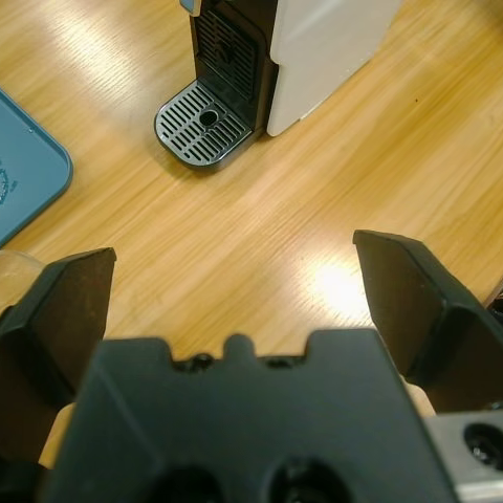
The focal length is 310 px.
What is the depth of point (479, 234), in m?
0.325
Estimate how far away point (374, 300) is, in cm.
10.5
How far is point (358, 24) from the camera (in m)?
0.269
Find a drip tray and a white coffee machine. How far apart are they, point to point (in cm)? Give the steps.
Drip tray: pixel (198, 128), depth ≈ 31.1 cm
White coffee machine: pixel (270, 57), depth ≈ 22.8 cm
Difference in the image plane ≈ 6.3 cm
Depth difference = 31.1 - 22.8 = 8.3 cm
Total distance = √(difference in the image plane² + depth difference²) = √(6.3² + 8.3²) = 10.4 cm
